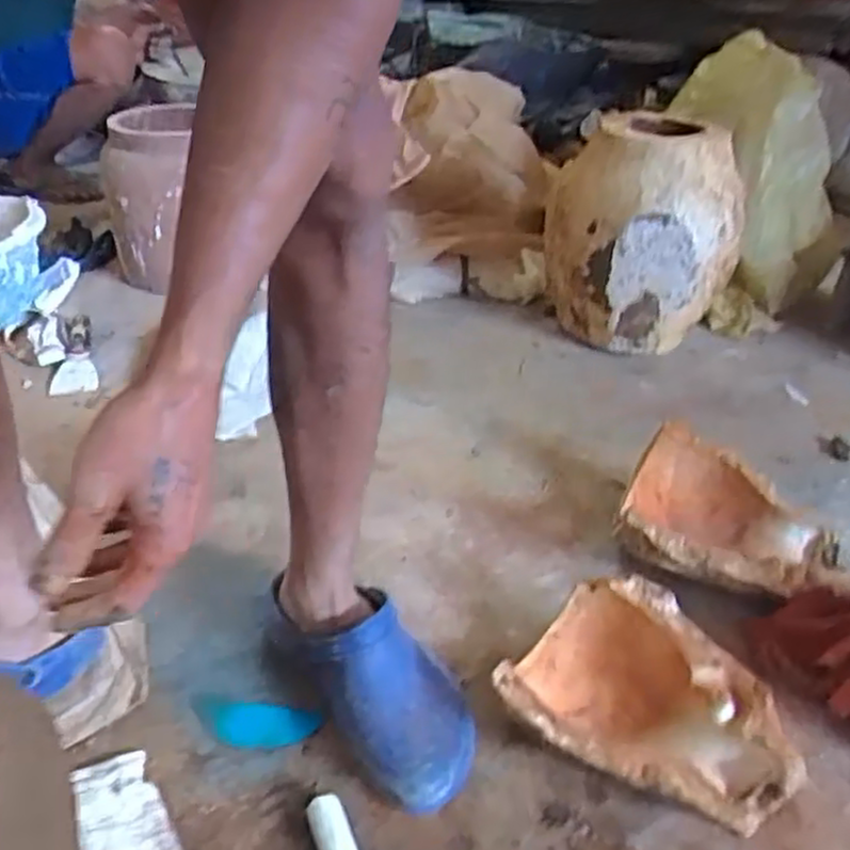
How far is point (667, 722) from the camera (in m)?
0.612
